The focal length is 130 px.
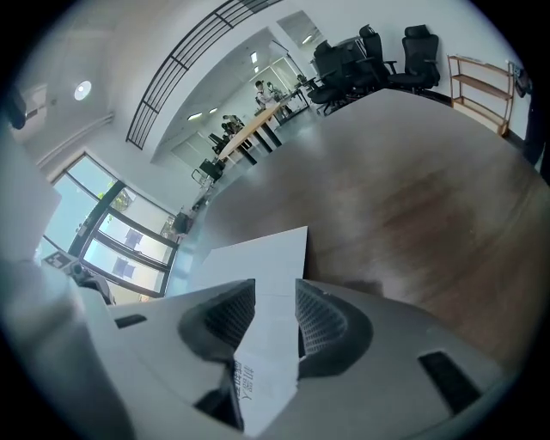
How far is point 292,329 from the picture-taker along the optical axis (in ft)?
0.38

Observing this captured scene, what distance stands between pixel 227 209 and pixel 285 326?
0.35m

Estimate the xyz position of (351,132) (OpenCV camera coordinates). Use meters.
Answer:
(0.162, -0.180, 0.223)

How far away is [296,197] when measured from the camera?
8.94 inches

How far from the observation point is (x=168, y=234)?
347.0cm

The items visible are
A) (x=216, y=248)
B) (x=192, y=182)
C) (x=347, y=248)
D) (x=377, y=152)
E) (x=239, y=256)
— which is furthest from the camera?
(x=192, y=182)

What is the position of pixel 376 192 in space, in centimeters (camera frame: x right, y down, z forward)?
(12.8, -3.3, 13.7)

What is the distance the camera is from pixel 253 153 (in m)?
3.73

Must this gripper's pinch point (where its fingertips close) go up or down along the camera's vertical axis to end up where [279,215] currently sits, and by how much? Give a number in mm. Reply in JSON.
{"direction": "up", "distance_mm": 58}

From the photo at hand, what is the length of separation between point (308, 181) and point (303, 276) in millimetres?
159

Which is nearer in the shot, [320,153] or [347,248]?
[347,248]

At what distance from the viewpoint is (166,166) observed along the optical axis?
12.997 feet

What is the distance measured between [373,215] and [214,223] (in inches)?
16.28

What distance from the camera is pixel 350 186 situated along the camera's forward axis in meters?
0.17

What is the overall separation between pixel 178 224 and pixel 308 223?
4.47 m

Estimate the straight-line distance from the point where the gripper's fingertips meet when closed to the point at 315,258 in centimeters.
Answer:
7.1

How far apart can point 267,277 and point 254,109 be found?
654.0 centimetres

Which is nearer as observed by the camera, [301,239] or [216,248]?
[301,239]

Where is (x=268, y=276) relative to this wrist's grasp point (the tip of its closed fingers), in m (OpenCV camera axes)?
(-0.001, 0.028, 0.066)

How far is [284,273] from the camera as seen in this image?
0.16 meters

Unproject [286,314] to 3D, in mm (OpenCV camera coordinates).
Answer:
(14, 109, 129)

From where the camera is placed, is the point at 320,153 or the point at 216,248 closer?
the point at 320,153

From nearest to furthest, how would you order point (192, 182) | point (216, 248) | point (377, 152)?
point (377, 152) → point (216, 248) → point (192, 182)

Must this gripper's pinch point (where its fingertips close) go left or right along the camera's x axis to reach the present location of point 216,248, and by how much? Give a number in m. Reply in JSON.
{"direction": "left", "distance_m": 0.138}

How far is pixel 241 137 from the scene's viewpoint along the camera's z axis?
1.24m

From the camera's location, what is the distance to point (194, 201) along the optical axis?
4.55 m

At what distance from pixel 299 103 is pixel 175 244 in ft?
18.90
